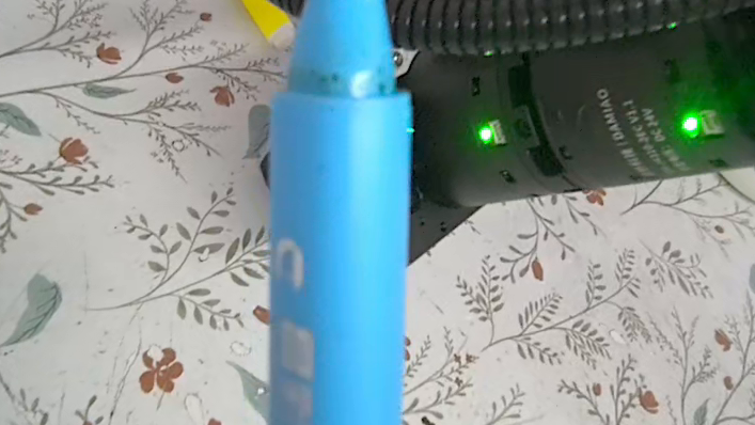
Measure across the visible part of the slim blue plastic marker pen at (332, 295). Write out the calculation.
Physical span ≈ 1.3 cm
Edges: (271, 295), (403, 297)
Span in pixels = √((403 − 271)² + (297 − 295)²) = 132 px
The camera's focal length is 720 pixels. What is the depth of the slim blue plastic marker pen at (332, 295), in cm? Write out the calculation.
Distance = focal length × physical span ÷ span in pixels = 720 × 1.3 ÷ 132 = 7.1 cm
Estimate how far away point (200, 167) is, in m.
0.323
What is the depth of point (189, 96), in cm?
34.2
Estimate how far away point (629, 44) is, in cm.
18.0
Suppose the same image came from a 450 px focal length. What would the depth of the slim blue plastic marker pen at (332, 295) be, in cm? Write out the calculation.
Distance = focal length × physical span ÷ span in pixels = 450 × 1.3 ÷ 132 = 4.4 cm
